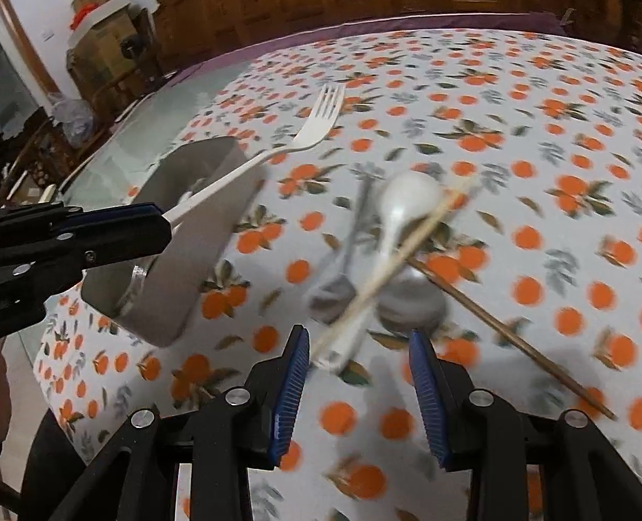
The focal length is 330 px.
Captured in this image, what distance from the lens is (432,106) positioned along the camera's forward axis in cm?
31.5

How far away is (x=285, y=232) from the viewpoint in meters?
0.275

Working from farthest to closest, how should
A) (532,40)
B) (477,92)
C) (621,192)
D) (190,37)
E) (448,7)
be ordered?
1. (190,37)
2. (448,7)
3. (532,40)
4. (477,92)
5. (621,192)

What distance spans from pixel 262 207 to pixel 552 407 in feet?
0.934

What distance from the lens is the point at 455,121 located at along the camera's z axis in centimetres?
28.7

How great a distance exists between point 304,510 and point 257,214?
0.248 m

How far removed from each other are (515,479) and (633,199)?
0.874ft

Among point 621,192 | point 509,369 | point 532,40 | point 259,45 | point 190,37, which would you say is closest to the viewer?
point 509,369

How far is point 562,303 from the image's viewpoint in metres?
0.159

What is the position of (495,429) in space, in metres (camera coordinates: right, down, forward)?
(0.039, 0.040, 0.060)

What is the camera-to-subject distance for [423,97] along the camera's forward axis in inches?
13.00

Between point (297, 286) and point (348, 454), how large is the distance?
0.125 metres

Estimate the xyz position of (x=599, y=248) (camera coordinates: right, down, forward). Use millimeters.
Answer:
(193, -8, 165)

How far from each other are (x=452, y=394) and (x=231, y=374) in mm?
175

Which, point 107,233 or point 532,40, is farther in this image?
point 532,40

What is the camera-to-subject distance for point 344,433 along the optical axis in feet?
0.551

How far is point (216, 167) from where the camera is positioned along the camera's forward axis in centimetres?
35.9

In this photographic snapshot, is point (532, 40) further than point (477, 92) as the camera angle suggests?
Yes

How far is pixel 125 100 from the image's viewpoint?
57.72 inches

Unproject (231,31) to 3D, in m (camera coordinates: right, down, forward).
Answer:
(-0.483, -1.131, 1.287)

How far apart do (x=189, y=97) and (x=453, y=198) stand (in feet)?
2.327

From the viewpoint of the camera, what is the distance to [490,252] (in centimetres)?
19.8
